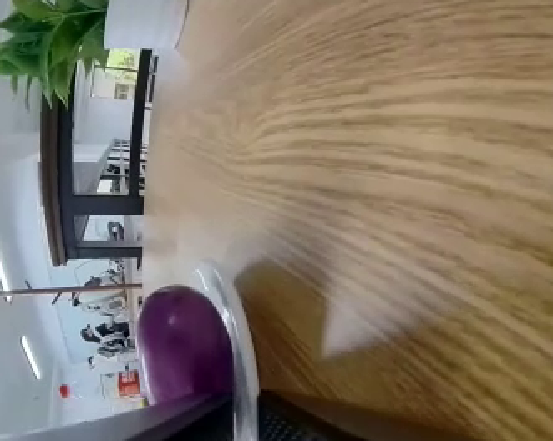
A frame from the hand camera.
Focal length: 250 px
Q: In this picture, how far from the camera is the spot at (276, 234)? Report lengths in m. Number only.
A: 0.104
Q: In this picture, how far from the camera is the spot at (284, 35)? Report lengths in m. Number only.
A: 0.103
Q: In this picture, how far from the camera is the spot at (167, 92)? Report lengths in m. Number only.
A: 0.345
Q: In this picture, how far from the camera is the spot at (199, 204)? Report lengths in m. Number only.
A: 0.191
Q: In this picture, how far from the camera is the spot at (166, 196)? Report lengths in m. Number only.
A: 0.311
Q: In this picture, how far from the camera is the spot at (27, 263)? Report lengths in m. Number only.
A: 3.717
